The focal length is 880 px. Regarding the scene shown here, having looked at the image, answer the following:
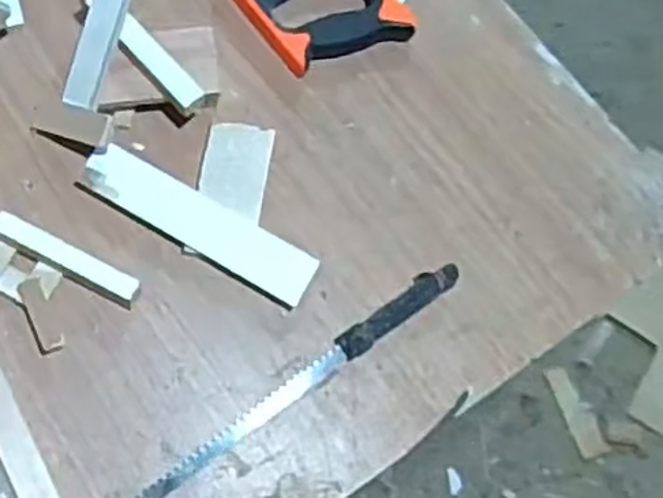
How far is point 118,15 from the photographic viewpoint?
27.32 inches

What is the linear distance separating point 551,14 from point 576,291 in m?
1.08

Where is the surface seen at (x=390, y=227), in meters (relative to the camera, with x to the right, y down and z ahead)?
(0.047, -0.018, 0.747)

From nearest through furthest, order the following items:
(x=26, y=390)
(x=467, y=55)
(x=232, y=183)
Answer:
(x=26, y=390)
(x=232, y=183)
(x=467, y=55)

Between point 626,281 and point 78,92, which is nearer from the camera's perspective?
point 78,92

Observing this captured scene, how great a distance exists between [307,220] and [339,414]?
15.9cm

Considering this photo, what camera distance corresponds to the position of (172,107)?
0.73m

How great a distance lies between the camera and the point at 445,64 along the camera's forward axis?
0.80 m

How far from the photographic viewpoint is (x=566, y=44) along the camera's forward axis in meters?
1.70

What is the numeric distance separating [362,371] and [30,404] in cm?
25.8

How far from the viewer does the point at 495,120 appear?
787 millimetres

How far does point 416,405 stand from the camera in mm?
701

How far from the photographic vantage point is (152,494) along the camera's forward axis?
64.7 centimetres

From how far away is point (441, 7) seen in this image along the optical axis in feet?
2.66

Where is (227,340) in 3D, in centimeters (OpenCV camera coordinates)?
(-8.4, 7.3, 69.4)

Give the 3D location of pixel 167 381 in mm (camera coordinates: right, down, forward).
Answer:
(-129, 103, 677)

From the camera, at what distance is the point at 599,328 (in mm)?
1532

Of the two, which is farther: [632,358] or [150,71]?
[632,358]

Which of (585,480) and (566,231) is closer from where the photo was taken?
(566,231)

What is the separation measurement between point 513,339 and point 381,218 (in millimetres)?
141

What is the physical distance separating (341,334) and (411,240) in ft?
0.34

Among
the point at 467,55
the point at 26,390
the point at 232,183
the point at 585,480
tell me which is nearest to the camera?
the point at 26,390

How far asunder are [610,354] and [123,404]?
105.1 centimetres
